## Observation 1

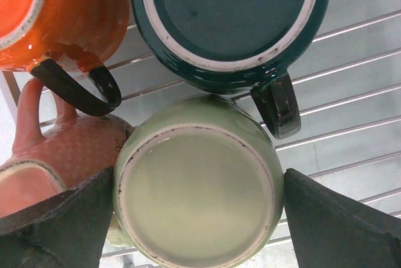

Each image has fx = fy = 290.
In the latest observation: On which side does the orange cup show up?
Left.
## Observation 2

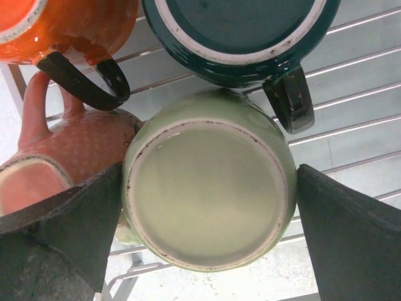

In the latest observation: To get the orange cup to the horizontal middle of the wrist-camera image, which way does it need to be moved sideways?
Right.
